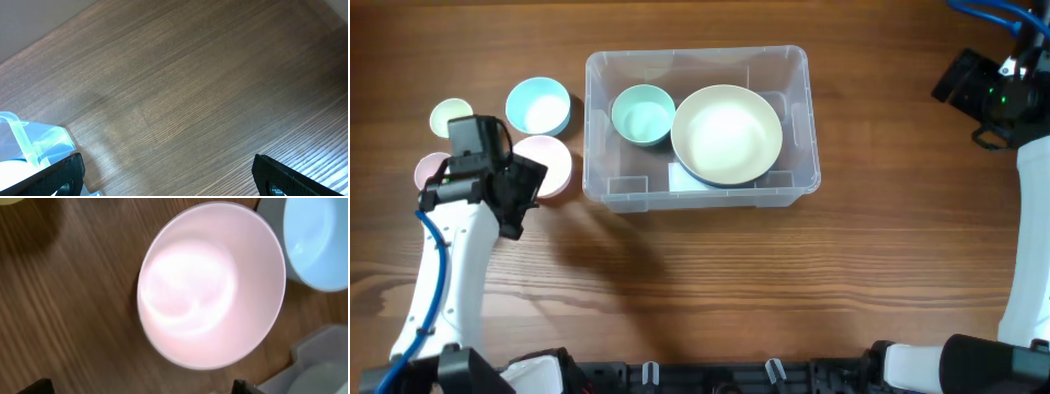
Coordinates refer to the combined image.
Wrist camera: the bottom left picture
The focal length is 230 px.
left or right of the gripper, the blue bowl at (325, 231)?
right
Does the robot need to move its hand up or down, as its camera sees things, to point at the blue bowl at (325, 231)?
up
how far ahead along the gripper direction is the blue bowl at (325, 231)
0.175 m
